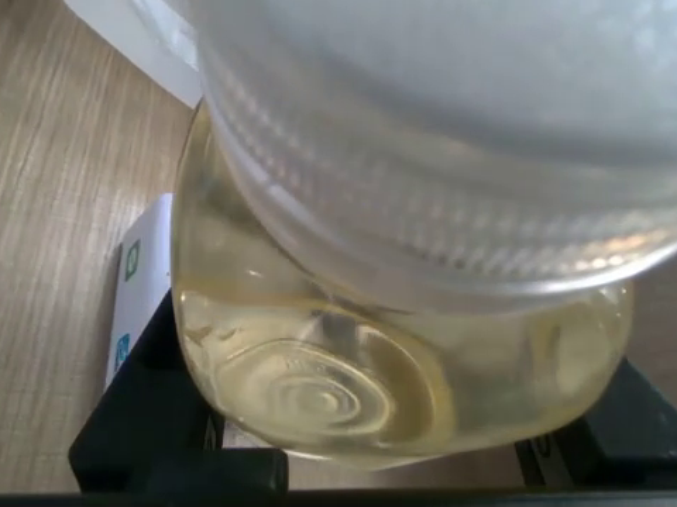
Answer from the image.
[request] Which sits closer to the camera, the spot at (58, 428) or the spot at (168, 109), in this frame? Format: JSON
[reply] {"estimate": "spot at (58, 428)"}
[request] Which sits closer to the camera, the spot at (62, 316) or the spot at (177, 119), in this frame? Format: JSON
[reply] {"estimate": "spot at (62, 316)"}
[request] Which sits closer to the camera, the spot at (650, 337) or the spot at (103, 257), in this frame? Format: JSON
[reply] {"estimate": "spot at (103, 257)"}
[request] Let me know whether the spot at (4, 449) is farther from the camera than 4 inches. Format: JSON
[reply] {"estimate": true}
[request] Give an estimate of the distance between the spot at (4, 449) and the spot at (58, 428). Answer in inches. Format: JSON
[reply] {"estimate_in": 0.8}
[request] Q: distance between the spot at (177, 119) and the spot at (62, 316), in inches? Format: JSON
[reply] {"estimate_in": 5.7}
